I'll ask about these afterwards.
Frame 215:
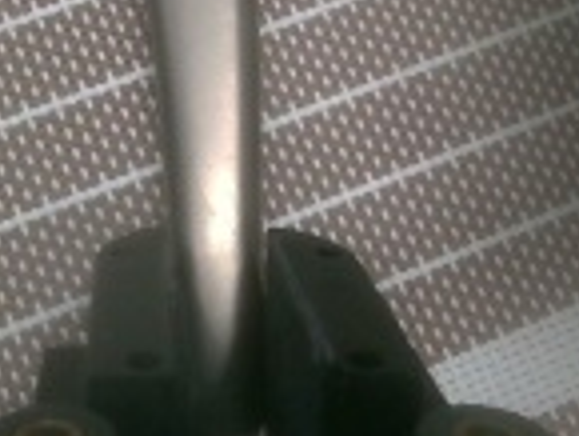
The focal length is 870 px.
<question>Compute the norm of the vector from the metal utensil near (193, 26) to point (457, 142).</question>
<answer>Looks like 4.1 cm.</answer>
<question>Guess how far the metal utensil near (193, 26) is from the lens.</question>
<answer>Depth: 10.3 cm.</answer>
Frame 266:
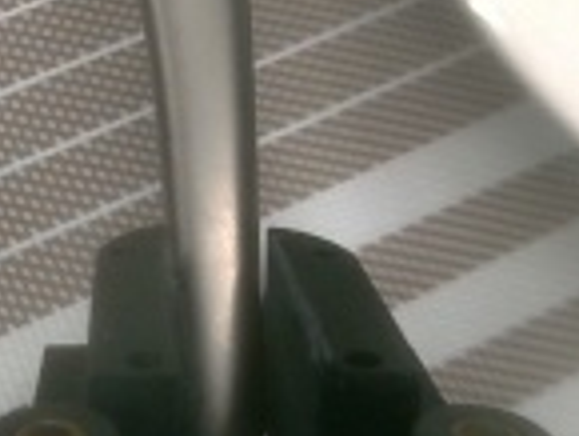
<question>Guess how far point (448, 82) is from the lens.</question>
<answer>It's about 15.8 cm away.</answer>
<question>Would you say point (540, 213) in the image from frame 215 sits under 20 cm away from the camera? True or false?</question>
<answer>True</answer>
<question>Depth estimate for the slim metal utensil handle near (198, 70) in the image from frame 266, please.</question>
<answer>Looks like 10.2 cm.</answer>
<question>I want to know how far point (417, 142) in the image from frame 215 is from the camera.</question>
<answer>I'd estimate 12.2 cm.</answer>
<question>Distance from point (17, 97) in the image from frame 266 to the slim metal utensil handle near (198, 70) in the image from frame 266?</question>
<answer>Best guess: 5.1 cm.</answer>
